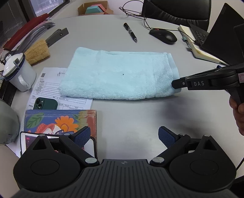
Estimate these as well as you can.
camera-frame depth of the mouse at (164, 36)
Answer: 34.5cm.
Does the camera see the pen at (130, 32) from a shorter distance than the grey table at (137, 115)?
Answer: No.
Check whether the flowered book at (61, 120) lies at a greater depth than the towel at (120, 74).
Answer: No.
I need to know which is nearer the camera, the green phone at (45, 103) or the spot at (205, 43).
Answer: The green phone at (45, 103).
